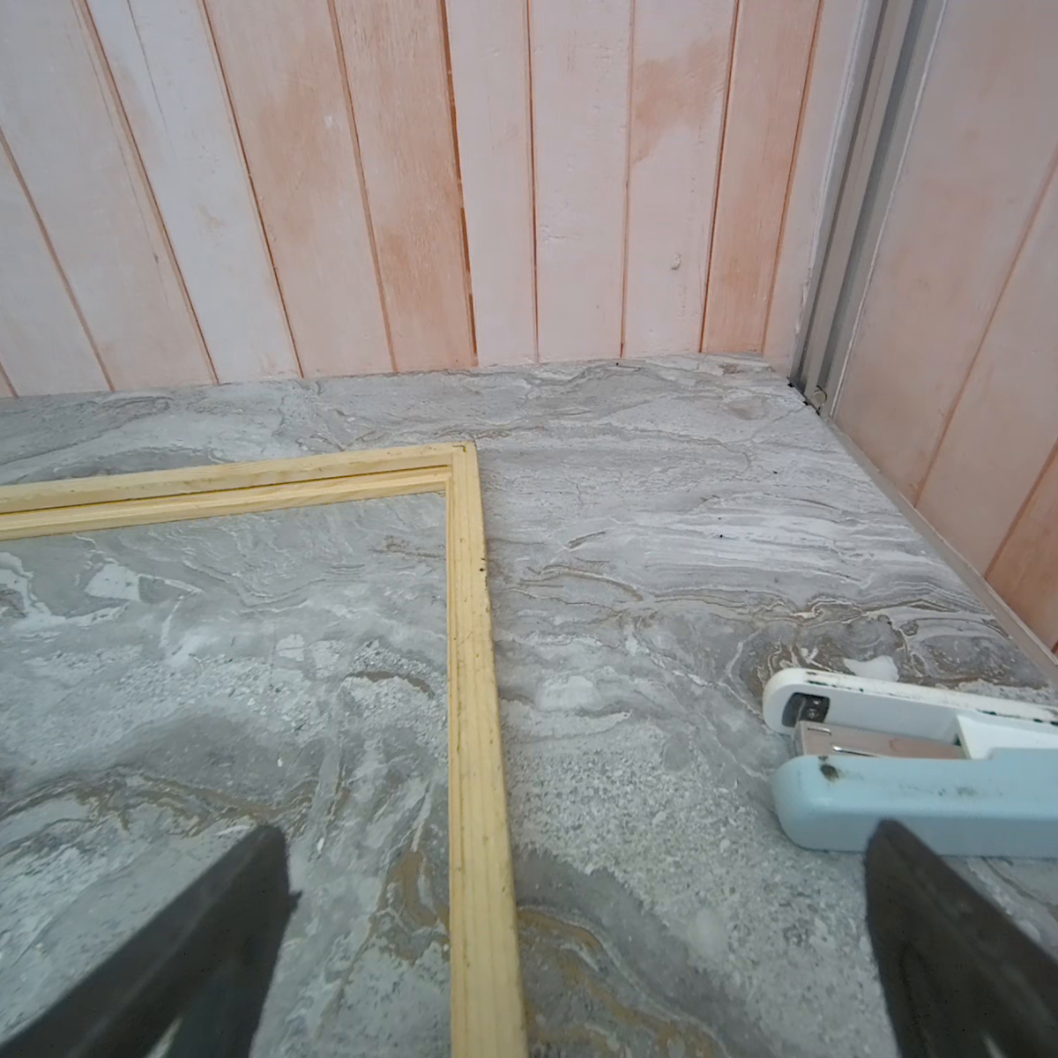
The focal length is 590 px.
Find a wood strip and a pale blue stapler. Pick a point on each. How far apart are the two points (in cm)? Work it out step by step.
Wood strip: pixel (764, 126), depth ≈ 41.4 cm
Pale blue stapler: pixel (987, 773), depth ≈ 18.3 cm
Gap in the image plane ≈ 33.3 cm
Depth gap = 41.4 − 18.3 = 23.1 cm
Total distance = √(gap in the image plane² + depth gap²) = √(33.3² + 23.1²) = 40.5 cm
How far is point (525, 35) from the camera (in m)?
0.373
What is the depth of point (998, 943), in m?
0.067
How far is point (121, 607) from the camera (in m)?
0.280
